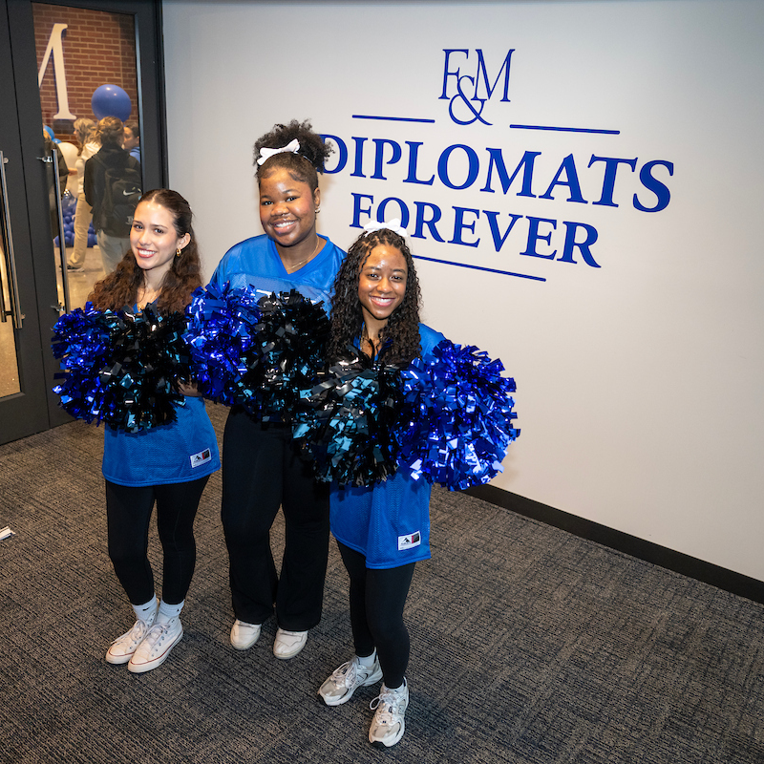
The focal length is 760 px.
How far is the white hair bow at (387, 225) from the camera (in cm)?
203.2
